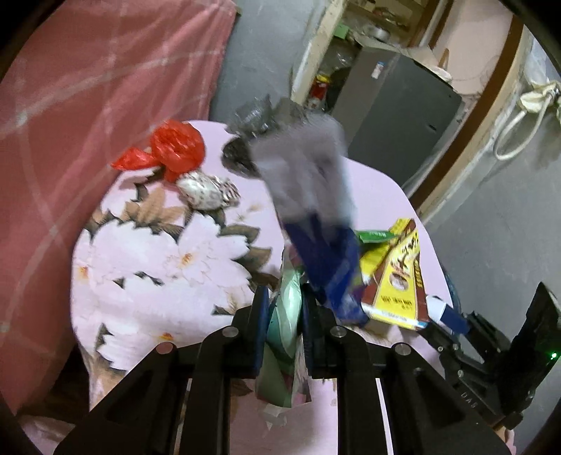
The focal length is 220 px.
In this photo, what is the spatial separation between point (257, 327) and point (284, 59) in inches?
24.42

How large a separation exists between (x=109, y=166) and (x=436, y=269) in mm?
441

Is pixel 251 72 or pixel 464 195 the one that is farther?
pixel 464 195

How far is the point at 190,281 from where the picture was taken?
0.15 m

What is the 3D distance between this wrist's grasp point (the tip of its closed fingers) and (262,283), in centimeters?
4.1

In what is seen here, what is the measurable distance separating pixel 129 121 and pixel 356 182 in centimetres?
33.8

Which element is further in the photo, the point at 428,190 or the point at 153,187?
the point at 428,190

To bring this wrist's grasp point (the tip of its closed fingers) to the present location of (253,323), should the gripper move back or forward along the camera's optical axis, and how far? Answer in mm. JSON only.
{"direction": "back", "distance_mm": 46}

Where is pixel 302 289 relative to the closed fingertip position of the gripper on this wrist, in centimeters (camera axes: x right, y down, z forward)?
(1.1, -0.6, -1.9)

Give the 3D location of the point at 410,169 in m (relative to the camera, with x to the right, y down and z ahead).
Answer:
(0.742, -0.385, 1.041)

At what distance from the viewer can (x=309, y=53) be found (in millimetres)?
418

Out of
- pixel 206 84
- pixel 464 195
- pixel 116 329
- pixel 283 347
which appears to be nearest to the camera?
pixel 283 347

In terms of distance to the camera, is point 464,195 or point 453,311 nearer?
point 453,311

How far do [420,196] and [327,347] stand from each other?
1023 mm

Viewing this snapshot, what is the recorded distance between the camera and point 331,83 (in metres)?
1.22

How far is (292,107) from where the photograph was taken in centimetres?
23.2

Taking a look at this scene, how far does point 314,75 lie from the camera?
484mm

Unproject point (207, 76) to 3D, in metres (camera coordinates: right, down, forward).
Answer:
(-0.160, -0.345, 0.349)

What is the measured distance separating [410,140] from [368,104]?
0.30 m

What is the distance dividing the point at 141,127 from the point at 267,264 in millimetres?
237

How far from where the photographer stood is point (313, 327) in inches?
3.29

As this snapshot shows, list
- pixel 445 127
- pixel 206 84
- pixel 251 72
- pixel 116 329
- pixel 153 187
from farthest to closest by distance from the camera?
pixel 445 127
pixel 251 72
pixel 206 84
pixel 153 187
pixel 116 329

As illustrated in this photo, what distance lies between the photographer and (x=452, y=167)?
2.137 feet

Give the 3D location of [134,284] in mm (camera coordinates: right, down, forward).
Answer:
(-110, 36, 130)

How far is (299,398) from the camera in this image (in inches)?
3.25

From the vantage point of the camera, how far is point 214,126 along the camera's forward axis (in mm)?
317

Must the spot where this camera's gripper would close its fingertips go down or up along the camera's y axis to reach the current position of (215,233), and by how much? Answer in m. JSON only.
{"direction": "up", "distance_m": 0.037}
